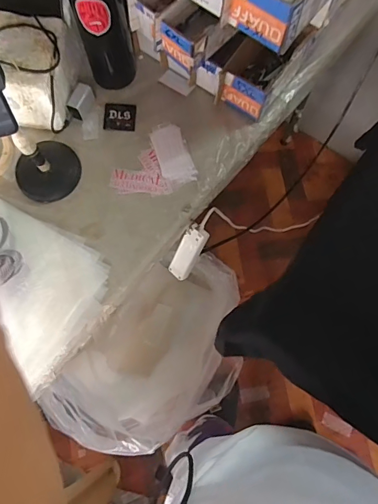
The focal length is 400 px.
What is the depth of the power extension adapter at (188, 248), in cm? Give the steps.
Opposite edges: (201, 227), (174, 277)
True size ≈ 11.4 cm
Size in pixels = √((201 - 174)² + (277 - 227)²) = 57 px
Depth = focal length × true size / size in pixels = 400 × 11.4 / 57 = 80.0 cm
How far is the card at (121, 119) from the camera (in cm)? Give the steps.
Opposite edges: (103, 117), (136, 117)
True size ≈ 5.9 cm
Size in pixels = 136 - 103 = 33 px
Depth = focal length × true size / size in pixels = 400 × 5.9 / 33 = 71.5 cm
